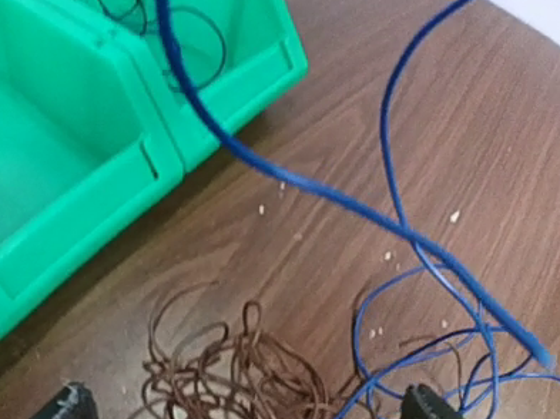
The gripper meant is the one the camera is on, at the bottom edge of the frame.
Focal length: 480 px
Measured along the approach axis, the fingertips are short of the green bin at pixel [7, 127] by 19.0 cm.
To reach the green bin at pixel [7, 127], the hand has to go left.
